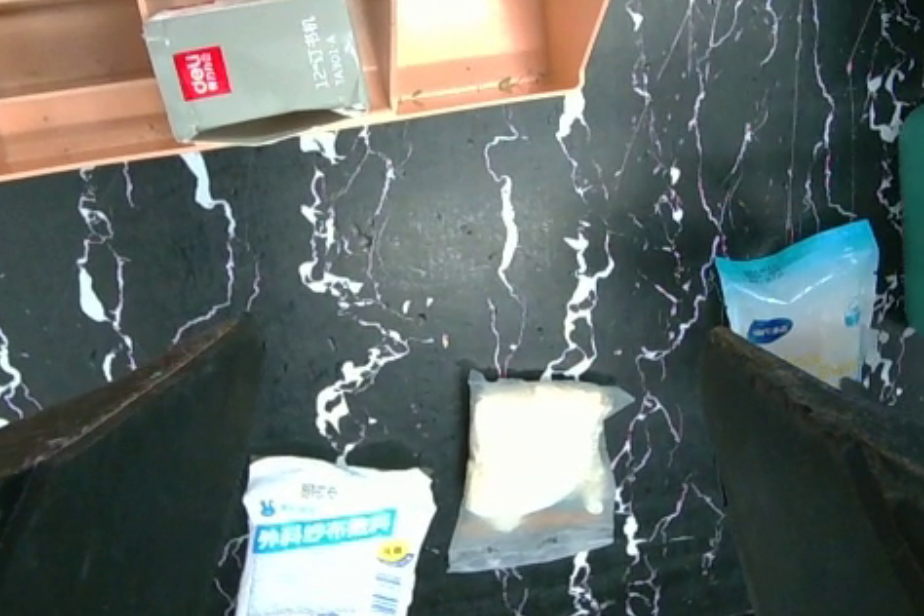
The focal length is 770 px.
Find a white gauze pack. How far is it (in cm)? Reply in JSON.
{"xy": [336, 533], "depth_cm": 38.8}
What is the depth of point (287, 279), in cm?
36.7
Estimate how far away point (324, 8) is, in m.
0.20
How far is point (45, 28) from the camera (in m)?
0.30
